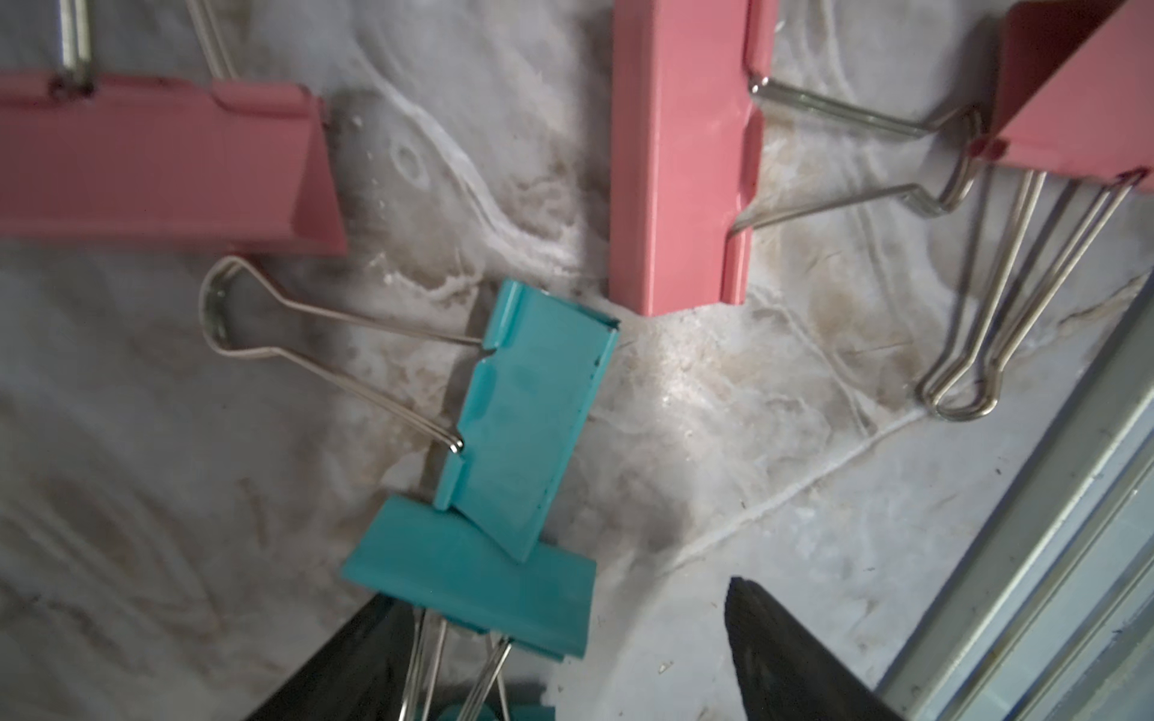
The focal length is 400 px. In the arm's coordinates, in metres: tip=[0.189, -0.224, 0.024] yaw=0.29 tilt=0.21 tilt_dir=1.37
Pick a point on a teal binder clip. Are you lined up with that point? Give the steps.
Teal binder clip: at (550, 341)
Going straight down, the gripper lands at: (570, 604)
Offset right in the image ≈ -0.003 m
Offset up in the image ≈ 0.059 m
Image right, in the arm's axes = (cos(yaw), sin(yaw)) = (cos(0.29), sin(0.29)) = (0.958, 0.286)
Image up, in the arm's axes = (-sin(yaw), cos(yaw)) = (-0.286, 0.958)
Move = offset right · image right + offset up · image up = -0.003 · (0.958, 0.286) + 0.059 · (-0.286, 0.958) = (-0.020, 0.056) m
Goal = tip + move = (0.189, -0.224) + (-0.020, 0.056) = (0.169, -0.168) m
Length of the move = √((-0.020)² + 0.056²) = 0.059 m
Lined up (within 0.02 m)? 0.059 ≥ 0.02, so no
